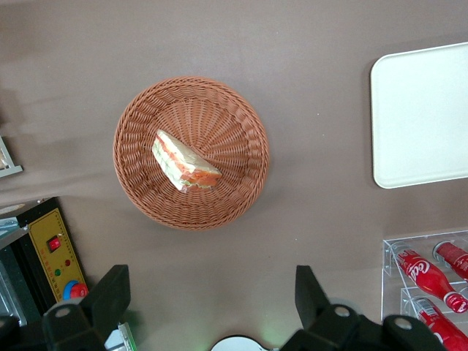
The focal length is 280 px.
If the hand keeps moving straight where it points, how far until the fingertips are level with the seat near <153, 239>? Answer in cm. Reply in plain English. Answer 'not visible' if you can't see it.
not visible
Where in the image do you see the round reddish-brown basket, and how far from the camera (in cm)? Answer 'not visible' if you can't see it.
<230, 118>, 55.5 cm
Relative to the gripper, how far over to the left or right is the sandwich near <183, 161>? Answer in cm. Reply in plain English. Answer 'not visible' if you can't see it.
7.3 cm left or so.
